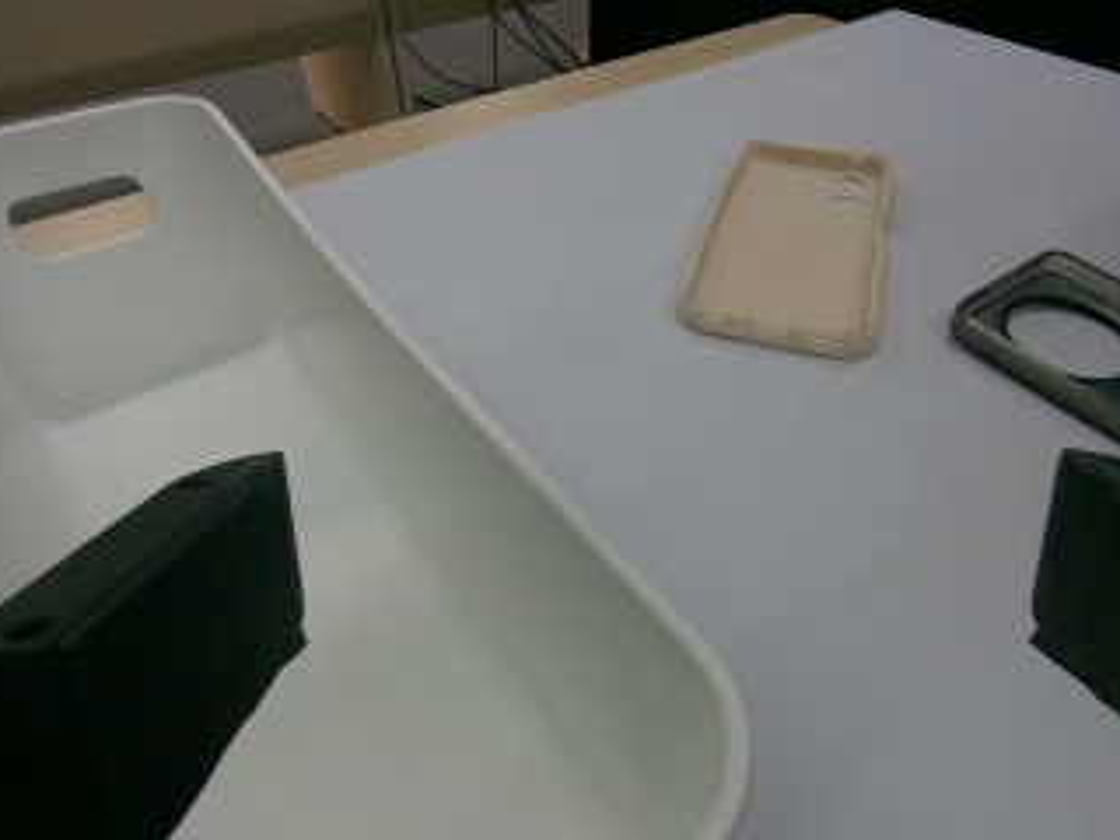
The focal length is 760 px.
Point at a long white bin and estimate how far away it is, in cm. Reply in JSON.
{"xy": [505, 701], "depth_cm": 19.8}
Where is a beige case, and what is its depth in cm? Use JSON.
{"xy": [782, 285], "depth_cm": 33.9}
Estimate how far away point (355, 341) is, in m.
0.196
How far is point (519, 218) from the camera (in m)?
0.382
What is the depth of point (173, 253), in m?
0.256
